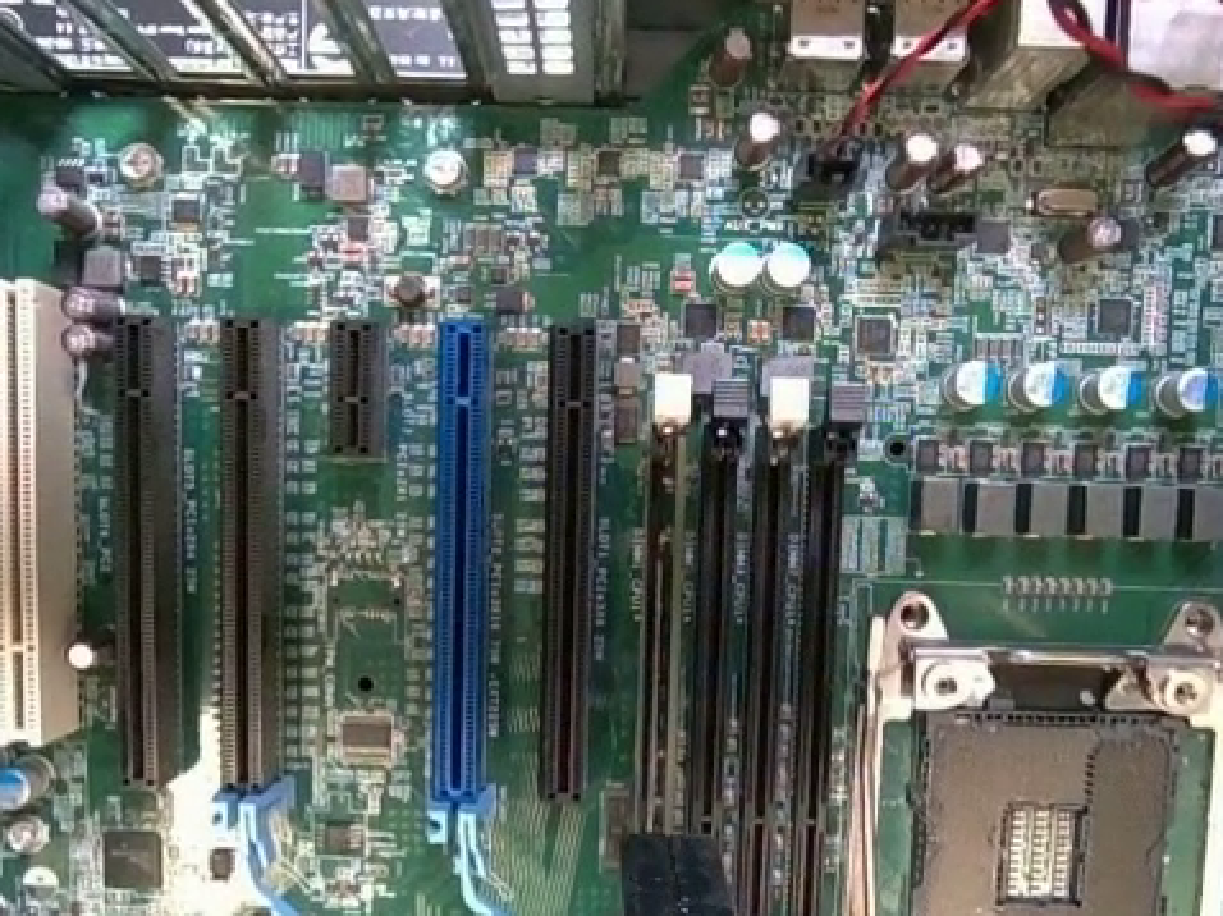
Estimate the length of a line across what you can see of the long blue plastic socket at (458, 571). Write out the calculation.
Real span ≈ 10.9 cm
Edges: (448, 323), (472, 909)
Span in pixels = √((472 - 448)² + (909 - 323)²) = 586 px
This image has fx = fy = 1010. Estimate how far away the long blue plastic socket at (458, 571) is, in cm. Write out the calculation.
Distance = focal length × real span / span in pixels = 1010 × 10.9 / 586 = 18.8 cm
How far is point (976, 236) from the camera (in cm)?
18.7
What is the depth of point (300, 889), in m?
0.201
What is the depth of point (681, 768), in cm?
19.7
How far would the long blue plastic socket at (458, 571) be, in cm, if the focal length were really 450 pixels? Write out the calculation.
Distance = focal length × real span / span in pixels = 450 × 10.9 / 586 = 8.4 cm
